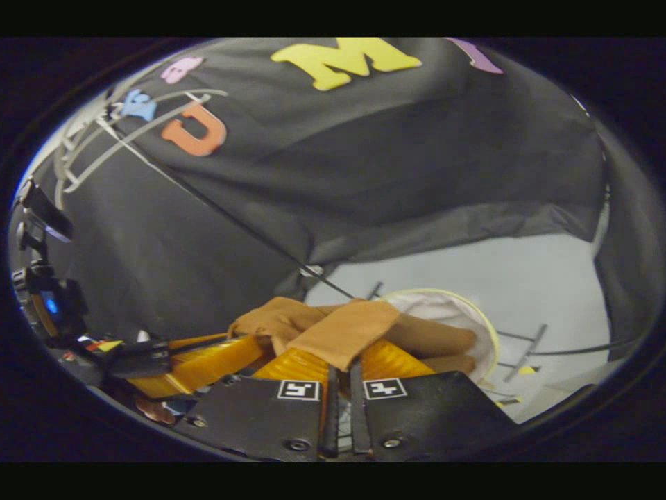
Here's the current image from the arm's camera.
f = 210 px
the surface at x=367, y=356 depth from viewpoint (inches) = 4
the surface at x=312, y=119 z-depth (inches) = 23
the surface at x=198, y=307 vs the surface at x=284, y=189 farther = surface at x=198, y=307
